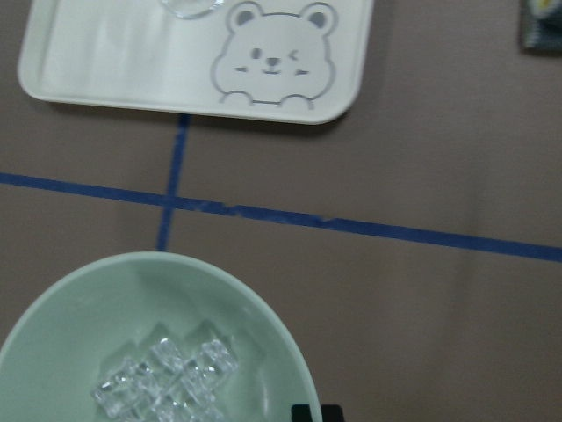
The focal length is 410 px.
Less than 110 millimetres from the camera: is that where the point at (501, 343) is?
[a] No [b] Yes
[a] No
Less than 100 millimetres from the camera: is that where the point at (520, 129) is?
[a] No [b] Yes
[a] No
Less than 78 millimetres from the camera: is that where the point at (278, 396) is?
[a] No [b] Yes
[a] No
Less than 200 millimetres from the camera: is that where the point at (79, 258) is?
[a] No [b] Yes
[a] No
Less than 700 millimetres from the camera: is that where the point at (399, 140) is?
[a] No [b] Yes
[b] Yes
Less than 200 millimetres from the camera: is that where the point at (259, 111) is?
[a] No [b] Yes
[a] No
